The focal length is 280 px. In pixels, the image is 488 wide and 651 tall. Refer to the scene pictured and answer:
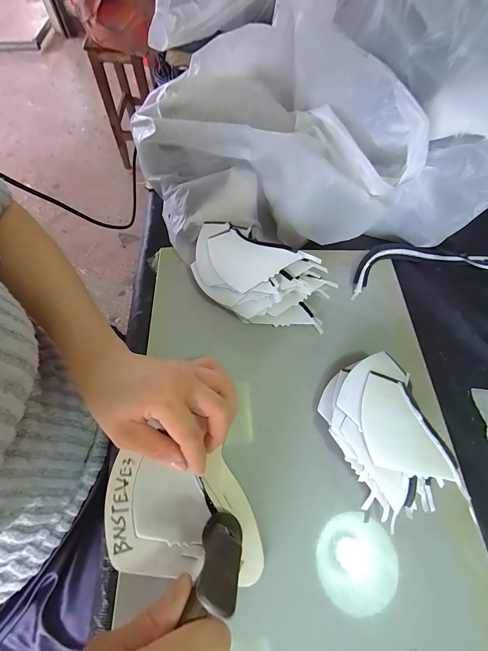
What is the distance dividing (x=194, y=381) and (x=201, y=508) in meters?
0.101

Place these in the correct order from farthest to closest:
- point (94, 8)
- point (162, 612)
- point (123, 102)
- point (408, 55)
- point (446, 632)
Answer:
1. point (123, 102)
2. point (94, 8)
3. point (408, 55)
4. point (446, 632)
5. point (162, 612)

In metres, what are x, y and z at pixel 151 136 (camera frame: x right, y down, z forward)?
(-0.102, -0.209, 0.309)

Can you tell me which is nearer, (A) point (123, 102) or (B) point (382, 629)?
(B) point (382, 629)

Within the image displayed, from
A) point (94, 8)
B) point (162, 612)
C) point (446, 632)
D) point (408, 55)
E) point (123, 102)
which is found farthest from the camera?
point (123, 102)

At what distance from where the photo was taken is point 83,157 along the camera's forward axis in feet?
4.865

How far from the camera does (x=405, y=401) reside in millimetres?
240

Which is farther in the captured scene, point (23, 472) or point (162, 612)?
point (23, 472)

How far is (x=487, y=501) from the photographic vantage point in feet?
0.846

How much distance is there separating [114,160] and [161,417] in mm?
1657

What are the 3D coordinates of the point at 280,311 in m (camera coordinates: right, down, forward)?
(0.039, -0.015, 0.298)

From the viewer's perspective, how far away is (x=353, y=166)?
28.1cm

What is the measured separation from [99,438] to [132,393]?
0.156 meters

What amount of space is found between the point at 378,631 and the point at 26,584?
1.061 feet

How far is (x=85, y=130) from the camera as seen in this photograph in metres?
1.583

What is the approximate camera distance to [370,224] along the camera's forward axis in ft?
1.053

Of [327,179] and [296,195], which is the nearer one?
[327,179]

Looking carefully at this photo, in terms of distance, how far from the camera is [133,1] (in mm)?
961

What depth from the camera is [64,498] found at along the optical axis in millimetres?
275

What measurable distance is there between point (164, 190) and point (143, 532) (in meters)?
0.340

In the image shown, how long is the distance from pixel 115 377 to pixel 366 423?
0.208m

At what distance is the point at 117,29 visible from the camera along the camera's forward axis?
3.301 ft

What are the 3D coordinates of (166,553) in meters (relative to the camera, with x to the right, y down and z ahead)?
(-0.058, 0.171, 0.211)
